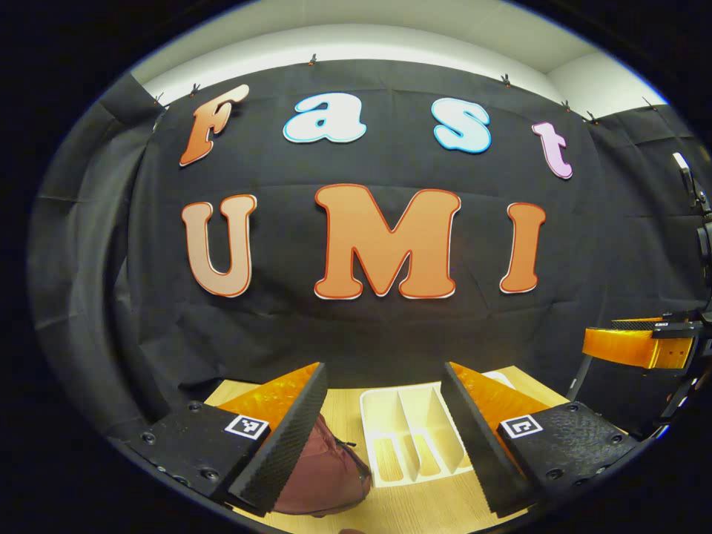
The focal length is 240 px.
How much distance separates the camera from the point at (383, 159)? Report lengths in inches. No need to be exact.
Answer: 19 in.
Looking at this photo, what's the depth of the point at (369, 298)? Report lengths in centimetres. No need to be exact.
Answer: 57 cm.
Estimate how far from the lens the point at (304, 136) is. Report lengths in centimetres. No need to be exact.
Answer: 47 cm.
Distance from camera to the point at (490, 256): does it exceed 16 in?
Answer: Yes.
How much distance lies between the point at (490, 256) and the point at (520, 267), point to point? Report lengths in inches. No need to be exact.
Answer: 4 in.
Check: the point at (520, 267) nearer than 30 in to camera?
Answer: Yes.
